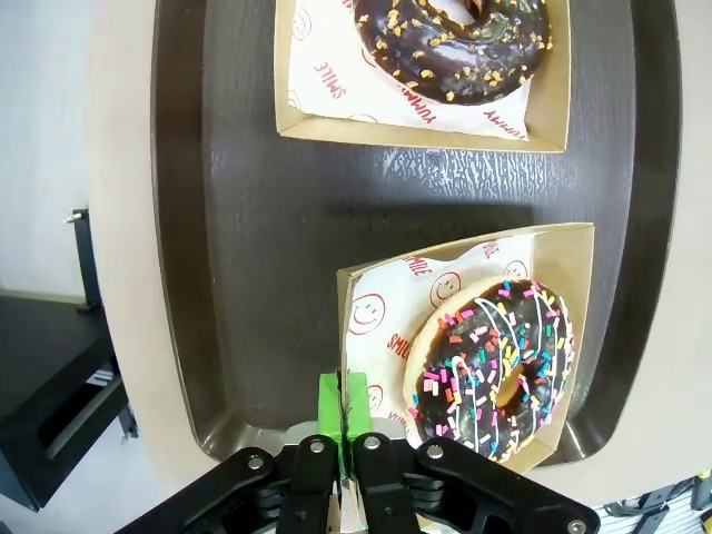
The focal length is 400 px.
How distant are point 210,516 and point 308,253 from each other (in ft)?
0.522

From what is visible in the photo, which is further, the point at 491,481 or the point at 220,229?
the point at 220,229

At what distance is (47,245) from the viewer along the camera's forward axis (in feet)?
3.593

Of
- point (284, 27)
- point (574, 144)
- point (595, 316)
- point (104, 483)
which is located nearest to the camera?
point (284, 27)

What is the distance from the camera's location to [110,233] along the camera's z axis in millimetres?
224

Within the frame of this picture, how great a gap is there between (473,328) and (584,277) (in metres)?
0.069

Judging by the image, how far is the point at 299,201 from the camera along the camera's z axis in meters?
0.212

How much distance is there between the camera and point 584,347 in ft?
0.764

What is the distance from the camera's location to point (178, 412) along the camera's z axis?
26.5 centimetres

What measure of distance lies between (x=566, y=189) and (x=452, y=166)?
0.226 feet

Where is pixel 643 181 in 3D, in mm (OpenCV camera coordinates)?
(171, -53, 192)

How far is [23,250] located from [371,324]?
1537mm

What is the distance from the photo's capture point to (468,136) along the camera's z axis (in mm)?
178

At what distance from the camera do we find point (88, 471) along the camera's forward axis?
1.465 meters

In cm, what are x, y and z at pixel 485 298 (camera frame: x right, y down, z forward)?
(5.5, 1.1, 16.4)

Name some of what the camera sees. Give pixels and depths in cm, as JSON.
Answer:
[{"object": "purple donut", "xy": [497, 371], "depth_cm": 16.0}, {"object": "paper-lined box", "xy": [384, 292], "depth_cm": 15.7}]

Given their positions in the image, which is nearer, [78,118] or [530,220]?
[530,220]

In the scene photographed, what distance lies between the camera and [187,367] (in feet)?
0.733
